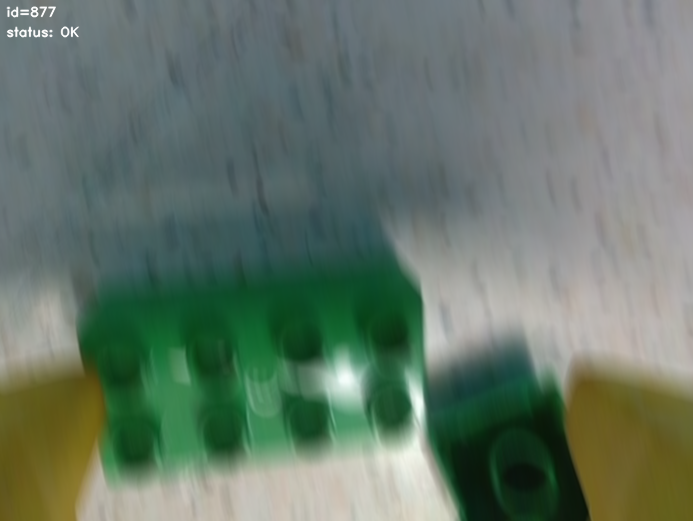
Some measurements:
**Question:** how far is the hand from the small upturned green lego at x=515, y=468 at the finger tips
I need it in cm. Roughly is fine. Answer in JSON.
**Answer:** {"estimate_cm": 5}

